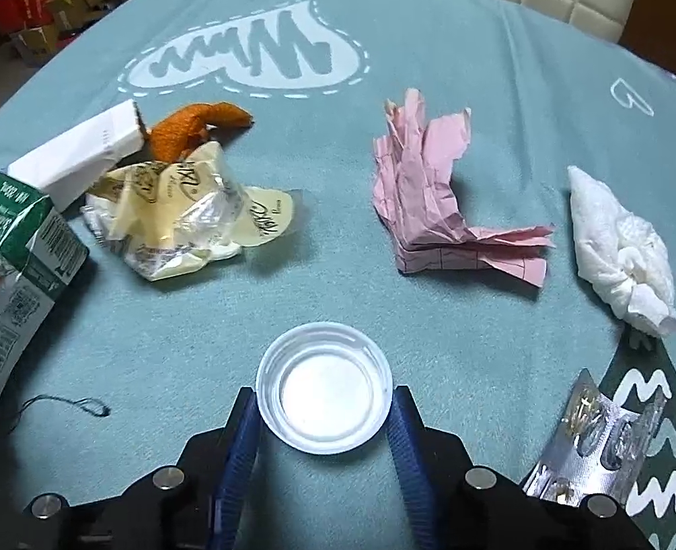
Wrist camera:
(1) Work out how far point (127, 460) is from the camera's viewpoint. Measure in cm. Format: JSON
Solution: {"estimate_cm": 11.9}
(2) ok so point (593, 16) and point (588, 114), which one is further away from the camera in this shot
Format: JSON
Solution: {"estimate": "point (593, 16)"}
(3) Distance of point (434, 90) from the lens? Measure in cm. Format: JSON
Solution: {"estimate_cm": 22.2}
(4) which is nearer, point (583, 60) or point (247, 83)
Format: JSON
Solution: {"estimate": "point (247, 83)"}
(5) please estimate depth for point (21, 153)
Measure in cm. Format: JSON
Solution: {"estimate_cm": 20.2}
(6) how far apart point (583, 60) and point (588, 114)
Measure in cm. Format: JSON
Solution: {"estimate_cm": 9.4}
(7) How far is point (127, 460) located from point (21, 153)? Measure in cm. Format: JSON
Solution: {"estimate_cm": 21.3}
